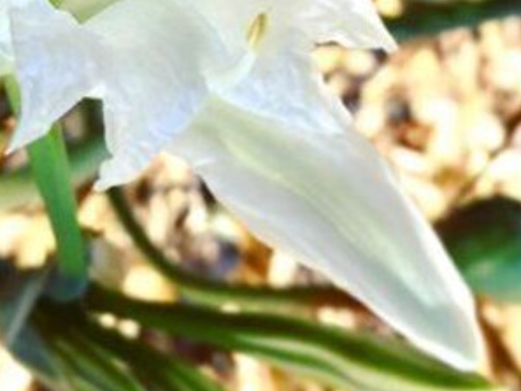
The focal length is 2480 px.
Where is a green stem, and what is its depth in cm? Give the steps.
Pixel: (57, 202)
Edge pixels: (13, 78), (81, 293)
Size in pixels = sqrt((81 - 13)**2 + (293 - 78)**2) = 225 px
Physical size ~ 3.2 cm
Depth = focal length * physical size / size in pixels = 2480 * 3.2 / 225 = 35.3 cm
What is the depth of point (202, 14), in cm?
32.1
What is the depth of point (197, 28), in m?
0.316
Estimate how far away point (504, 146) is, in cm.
51.9
